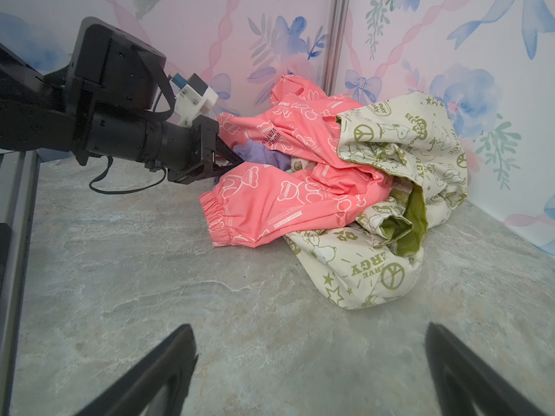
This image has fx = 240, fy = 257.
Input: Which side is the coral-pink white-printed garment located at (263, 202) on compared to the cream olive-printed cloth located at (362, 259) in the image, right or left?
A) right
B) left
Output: B
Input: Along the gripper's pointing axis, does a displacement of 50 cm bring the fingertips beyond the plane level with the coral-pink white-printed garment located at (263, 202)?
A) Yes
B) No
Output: A
